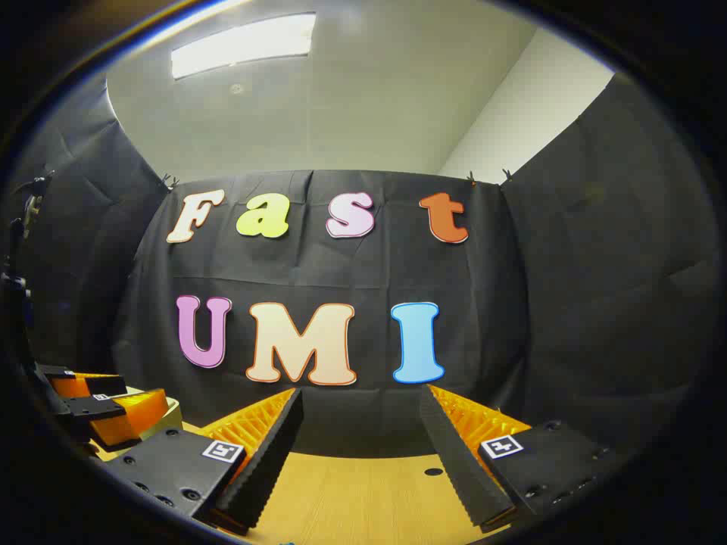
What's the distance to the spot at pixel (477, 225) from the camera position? 94.4 centimeters.
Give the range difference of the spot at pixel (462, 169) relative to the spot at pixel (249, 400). 121.8 centimeters.
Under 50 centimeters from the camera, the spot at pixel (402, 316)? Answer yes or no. No.
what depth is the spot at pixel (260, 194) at 98.9 centimeters.
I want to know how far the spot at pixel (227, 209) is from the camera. 94.9 centimeters.
